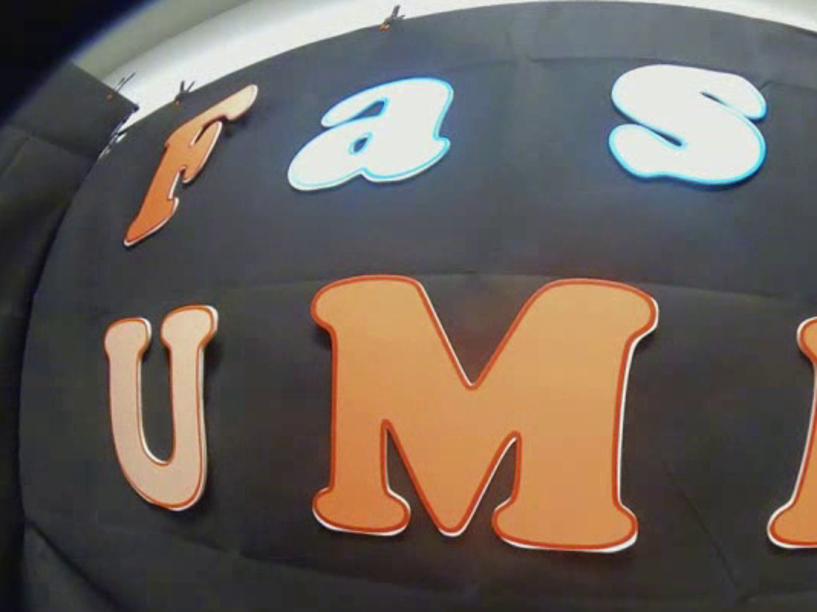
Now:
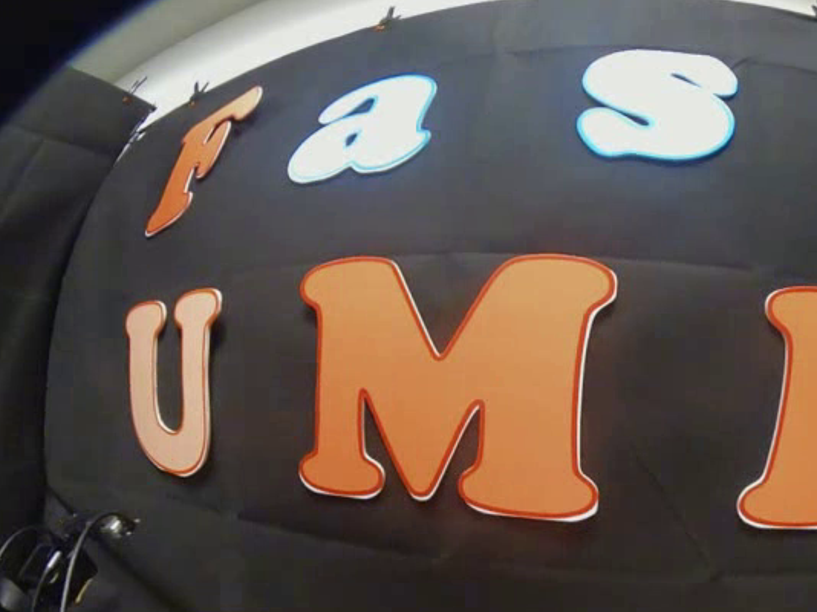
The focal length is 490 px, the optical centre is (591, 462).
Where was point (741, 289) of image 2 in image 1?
[773, 318]
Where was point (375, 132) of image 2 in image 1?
[387, 138]
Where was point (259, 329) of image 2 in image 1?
[260, 352]
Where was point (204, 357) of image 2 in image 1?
[197, 381]
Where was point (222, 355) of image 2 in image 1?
[218, 379]
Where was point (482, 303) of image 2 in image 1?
[517, 330]
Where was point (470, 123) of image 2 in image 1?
[492, 133]
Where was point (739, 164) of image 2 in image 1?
[769, 188]
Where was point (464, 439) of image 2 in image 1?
[498, 472]
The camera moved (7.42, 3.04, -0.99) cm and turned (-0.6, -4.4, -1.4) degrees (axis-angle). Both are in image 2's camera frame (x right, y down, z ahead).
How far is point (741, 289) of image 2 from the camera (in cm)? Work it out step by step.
In image 1: (773, 318)
Lens distortion: too large to triangulate
Depth ≈ 45.4 cm
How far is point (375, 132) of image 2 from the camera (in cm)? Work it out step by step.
In image 1: (387, 138)
Lens distortion: too large to triangulate
Depth ≈ 42.4 cm
